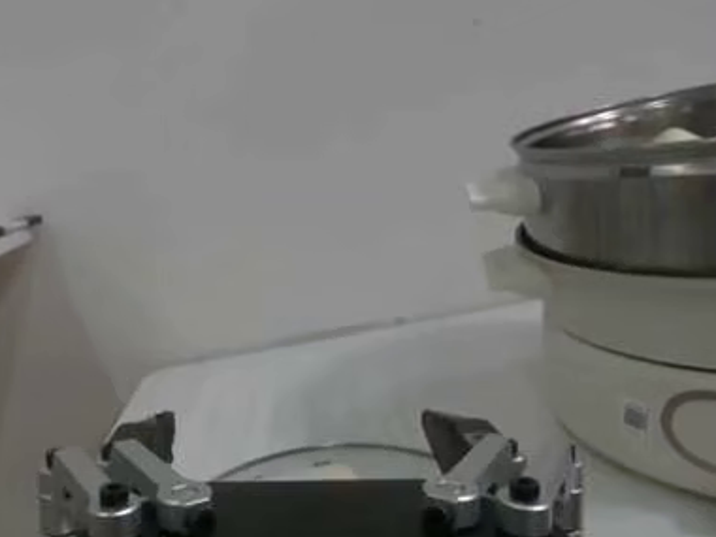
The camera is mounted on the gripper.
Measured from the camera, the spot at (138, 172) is 70.9 cm away.
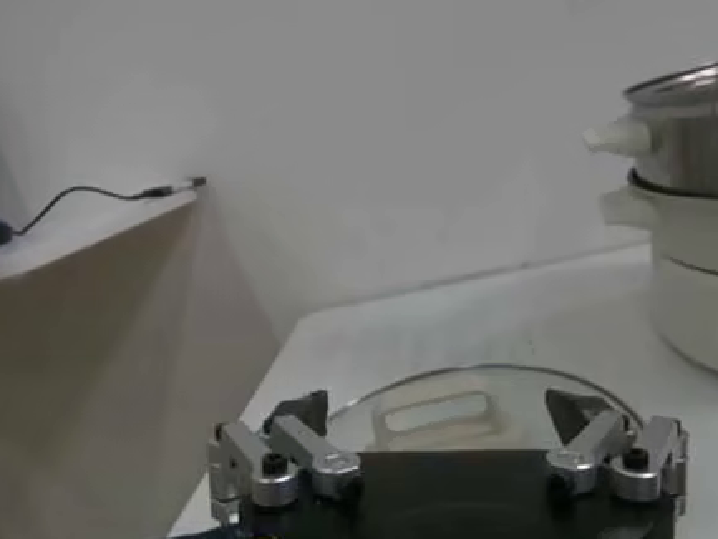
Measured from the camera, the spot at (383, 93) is 70.3 cm away.
